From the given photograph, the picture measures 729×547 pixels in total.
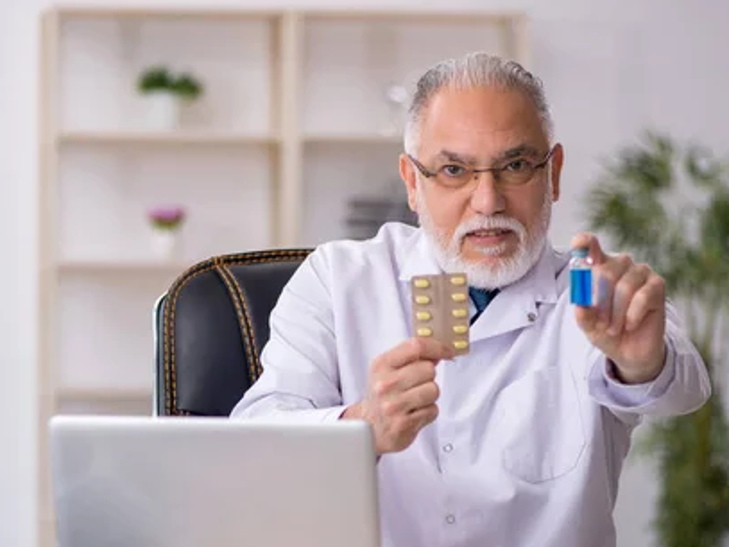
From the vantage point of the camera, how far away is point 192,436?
4.79 ft

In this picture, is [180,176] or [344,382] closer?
[344,382]

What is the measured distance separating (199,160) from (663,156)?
4.65ft

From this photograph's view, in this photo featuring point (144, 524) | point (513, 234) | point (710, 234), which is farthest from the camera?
point (710, 234)

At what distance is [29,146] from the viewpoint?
4.77 metres

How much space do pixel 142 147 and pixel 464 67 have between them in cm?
267

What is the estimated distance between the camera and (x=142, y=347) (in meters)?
4.83

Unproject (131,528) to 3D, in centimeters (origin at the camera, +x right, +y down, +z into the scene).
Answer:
(-22, 25, 148)

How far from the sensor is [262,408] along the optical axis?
2186 mm

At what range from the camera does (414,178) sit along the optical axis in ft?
7.65

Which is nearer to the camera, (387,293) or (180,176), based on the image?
(387,293)

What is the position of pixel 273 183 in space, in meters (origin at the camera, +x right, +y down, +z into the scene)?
(-0.29, -0.28, 4.87)

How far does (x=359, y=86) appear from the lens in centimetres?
492

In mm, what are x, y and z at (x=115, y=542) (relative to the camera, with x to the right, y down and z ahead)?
(-241, 260, 1487)

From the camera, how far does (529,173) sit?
7.28ft

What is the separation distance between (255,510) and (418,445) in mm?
727

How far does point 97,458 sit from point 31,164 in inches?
135

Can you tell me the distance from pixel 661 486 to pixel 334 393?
2689 mm

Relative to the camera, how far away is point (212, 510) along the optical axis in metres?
1.47

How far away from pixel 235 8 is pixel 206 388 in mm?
2635

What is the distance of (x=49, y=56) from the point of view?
4.66 m

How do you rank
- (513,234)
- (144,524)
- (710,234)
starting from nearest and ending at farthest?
(144,524) < (513,234) < (710,234)

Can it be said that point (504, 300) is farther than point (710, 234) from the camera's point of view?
No
